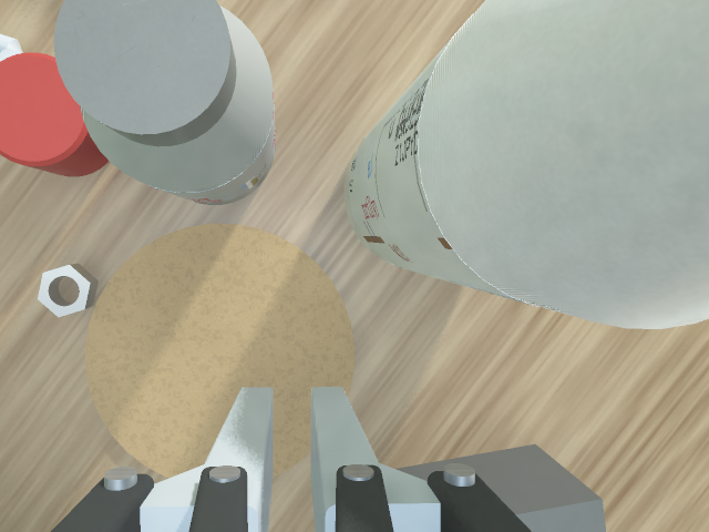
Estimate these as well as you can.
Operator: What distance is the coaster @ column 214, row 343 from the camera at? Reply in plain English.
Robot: About 187 mm from the camera.
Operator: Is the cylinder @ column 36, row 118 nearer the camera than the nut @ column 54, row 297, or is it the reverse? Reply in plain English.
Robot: The cylinder is the nearer one.
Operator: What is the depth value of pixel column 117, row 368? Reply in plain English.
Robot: That's 182 mm.
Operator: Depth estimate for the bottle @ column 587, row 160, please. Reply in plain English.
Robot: Approximately 58 mm.
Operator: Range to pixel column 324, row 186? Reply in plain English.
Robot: Somewhere near 193 mm.
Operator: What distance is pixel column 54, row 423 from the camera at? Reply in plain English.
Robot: Maybe 184 mm.
